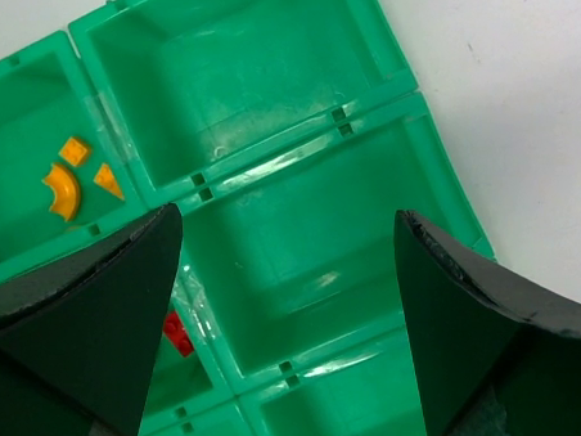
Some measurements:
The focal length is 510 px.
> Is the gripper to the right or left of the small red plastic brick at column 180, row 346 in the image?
Right.
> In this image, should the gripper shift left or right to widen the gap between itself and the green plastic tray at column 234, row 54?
Right.
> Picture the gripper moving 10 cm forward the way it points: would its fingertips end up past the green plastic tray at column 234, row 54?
No.
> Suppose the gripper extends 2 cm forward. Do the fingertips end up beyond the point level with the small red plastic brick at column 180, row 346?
No.
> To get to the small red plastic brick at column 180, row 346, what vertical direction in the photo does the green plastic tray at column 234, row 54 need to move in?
Down.
